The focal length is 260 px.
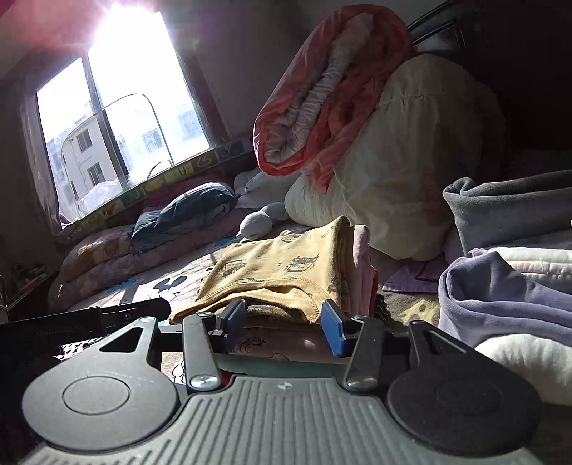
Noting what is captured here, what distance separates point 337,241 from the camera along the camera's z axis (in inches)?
10.18

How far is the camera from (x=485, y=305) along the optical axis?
0.353 ft

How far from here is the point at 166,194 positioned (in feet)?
4.92

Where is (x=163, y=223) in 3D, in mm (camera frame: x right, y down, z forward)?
(-556, -82, 1157)

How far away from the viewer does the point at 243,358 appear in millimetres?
225

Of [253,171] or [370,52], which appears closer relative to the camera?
[370,52]

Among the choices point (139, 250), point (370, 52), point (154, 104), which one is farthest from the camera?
point (154, 104)

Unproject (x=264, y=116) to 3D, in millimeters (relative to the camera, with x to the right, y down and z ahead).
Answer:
(-47, -331, 656)

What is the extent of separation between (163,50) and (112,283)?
1.55 meters

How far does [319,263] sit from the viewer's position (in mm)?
246

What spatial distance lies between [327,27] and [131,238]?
117.0 cm

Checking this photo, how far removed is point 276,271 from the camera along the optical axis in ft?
0.88

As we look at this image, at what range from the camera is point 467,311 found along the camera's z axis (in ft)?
0.38

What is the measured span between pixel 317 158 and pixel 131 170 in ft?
4.82

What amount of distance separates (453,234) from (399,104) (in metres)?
0.26

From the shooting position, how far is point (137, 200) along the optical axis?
147.6cm

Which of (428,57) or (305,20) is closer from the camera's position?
(428,57)
